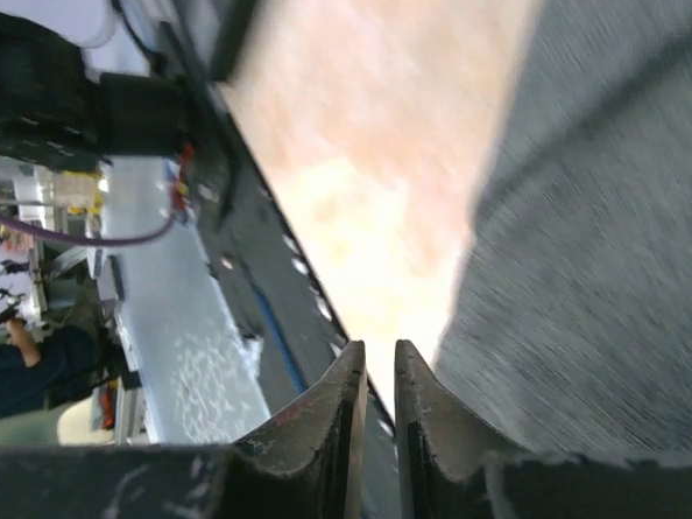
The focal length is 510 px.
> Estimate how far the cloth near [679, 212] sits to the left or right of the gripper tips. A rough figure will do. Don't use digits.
Right eight centimetres.
